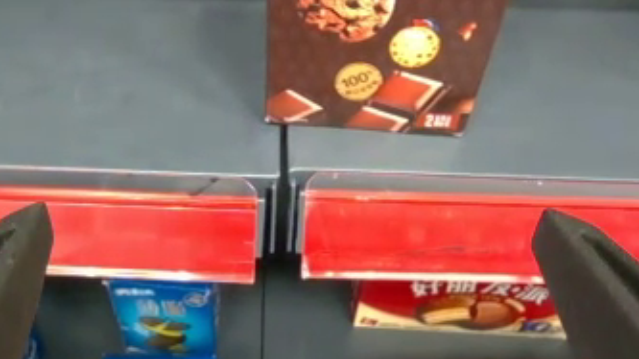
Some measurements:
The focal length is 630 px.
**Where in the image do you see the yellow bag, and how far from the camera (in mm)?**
not in frame

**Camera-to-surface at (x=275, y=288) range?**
roughly 685 mm

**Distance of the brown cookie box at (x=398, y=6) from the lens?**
roughly 265 mm

